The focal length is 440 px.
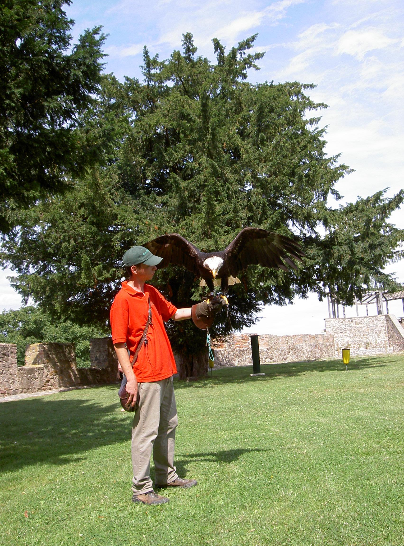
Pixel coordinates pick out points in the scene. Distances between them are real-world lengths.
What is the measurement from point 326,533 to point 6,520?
2483mm

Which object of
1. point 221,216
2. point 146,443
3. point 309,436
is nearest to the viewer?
point 146,443

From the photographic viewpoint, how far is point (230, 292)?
14984 millimetres

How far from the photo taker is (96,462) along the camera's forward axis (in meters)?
5.03

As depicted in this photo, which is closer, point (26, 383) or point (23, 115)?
point (23, 115)

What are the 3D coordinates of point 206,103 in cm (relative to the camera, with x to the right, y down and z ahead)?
(14, -530, 1366)

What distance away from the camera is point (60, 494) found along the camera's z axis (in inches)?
158

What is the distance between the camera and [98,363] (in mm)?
19938

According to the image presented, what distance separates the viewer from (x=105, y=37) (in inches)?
259

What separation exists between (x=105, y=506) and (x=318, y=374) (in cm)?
1240

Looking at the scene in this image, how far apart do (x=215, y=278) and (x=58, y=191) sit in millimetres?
2813

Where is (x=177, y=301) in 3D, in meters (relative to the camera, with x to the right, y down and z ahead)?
(-0.87, 0.99, 15.27)

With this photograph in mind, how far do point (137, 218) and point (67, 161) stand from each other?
814 centimetres

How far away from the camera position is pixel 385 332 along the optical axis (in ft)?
96.1

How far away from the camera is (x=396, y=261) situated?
49.5ft

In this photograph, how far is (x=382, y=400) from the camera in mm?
7848

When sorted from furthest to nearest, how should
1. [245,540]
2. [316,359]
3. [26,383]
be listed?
[316,359] > [26,383] > [245,540]

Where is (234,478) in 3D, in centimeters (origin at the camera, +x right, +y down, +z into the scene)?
(30, 189, 401)

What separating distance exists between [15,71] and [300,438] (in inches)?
234

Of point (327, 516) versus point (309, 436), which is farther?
point (309, 436)

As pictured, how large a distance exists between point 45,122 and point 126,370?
4.21 metres

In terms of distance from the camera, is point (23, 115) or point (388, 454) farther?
point (23, 115)

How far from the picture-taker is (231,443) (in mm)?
5383
